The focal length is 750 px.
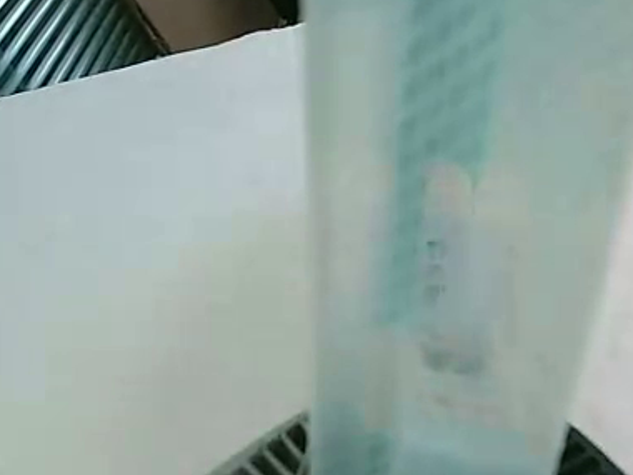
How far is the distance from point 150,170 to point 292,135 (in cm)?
7.8

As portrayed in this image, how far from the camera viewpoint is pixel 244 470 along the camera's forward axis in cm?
10.8

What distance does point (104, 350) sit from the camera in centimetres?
30.7

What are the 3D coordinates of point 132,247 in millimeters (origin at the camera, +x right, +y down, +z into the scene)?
(-82, 5, 348)

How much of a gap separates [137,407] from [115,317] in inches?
2.07

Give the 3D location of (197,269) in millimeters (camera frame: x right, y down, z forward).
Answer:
(-49, 13, 319)

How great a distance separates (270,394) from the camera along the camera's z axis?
25.7 centimetres

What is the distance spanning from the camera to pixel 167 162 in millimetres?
386

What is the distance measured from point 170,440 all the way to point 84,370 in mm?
62

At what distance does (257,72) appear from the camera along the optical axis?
412 millimetres

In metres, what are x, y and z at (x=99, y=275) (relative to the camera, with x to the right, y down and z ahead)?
(-0.095, 0.017, 0.343)

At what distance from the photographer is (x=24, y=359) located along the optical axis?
1.063ft

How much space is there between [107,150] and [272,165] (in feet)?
0.377

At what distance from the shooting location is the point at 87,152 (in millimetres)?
426

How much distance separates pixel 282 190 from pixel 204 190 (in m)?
0.044

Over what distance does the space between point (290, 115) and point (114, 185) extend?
0.316ft

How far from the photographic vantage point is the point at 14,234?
1.301ft

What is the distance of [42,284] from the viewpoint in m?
0.357
